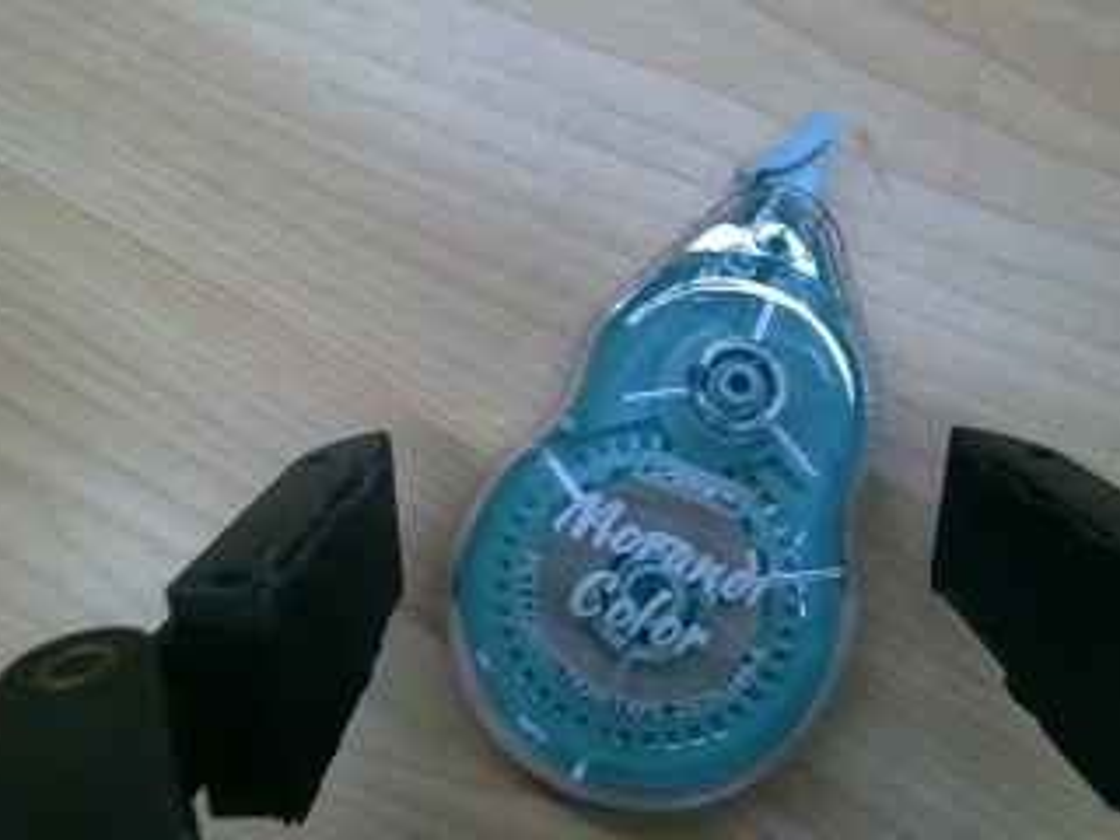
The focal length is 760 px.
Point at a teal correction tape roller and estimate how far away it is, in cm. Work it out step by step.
Position in the image: (656, 589)
Edges: (517, 448), (863, 472)
Span in the image = sqrt((863 - 517)^2 + (472 - 448)^2) = 347 px
Real span ≈ 4.4 cm
Depth = focal length * real span / span in the image = 760 * 4.4 / 347 = 9.6 cm
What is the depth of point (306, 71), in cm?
11.7
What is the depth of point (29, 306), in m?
0.112
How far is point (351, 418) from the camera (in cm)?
11.0
